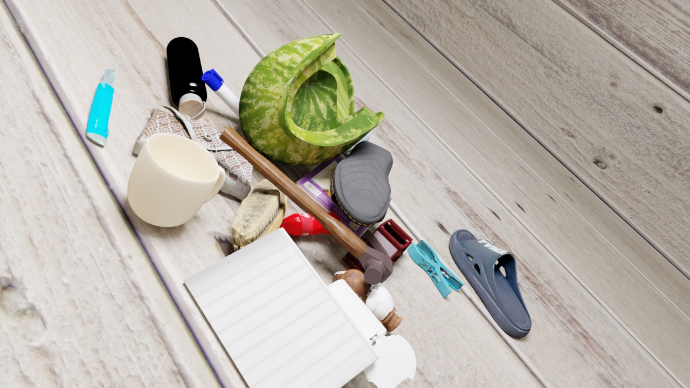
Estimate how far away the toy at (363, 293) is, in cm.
73.1
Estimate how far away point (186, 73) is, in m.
0.870
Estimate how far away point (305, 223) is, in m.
0.778
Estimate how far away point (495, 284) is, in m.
0.979
